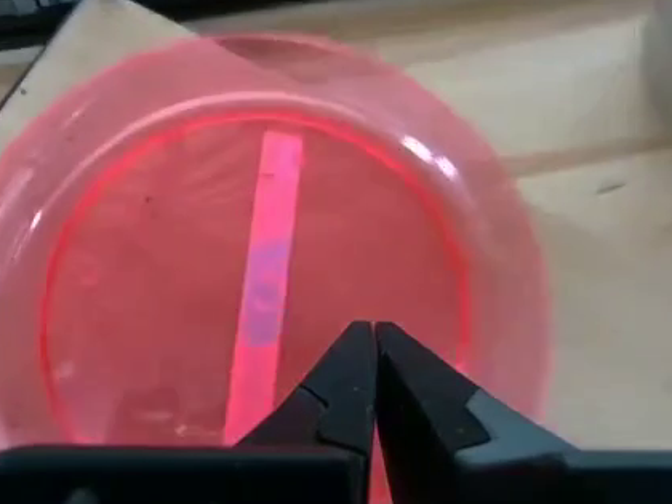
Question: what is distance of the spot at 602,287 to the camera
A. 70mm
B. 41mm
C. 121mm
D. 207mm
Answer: D

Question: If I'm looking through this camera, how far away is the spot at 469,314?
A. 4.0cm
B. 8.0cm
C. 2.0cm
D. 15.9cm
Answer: D

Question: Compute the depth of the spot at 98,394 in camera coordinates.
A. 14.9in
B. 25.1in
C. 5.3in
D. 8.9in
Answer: C

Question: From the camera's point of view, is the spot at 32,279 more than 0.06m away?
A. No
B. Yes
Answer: B

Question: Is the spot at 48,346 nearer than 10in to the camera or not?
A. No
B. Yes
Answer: B

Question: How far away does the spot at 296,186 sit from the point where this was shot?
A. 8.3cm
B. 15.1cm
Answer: B

